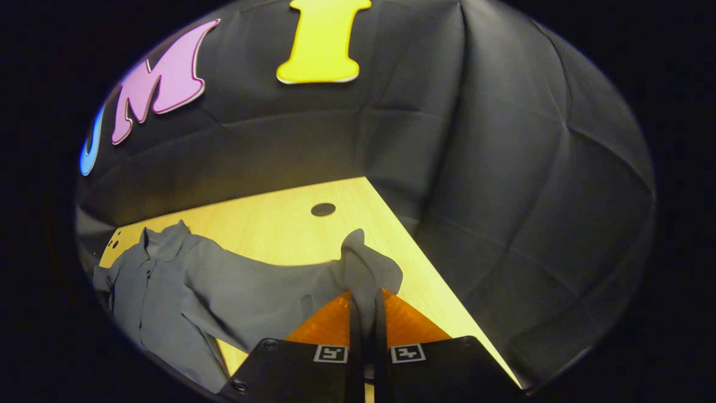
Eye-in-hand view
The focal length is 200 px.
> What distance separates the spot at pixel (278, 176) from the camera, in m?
Around 0.482 m.
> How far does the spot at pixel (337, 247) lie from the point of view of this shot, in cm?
That's 31.6 cm.
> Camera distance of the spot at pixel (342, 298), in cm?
Roughly 12.4 cm.
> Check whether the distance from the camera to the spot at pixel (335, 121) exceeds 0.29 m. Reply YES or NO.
YES
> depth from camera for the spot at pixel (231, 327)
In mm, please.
153 mm.
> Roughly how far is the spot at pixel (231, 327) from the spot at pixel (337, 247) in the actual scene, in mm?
My estimate is 221 mm.
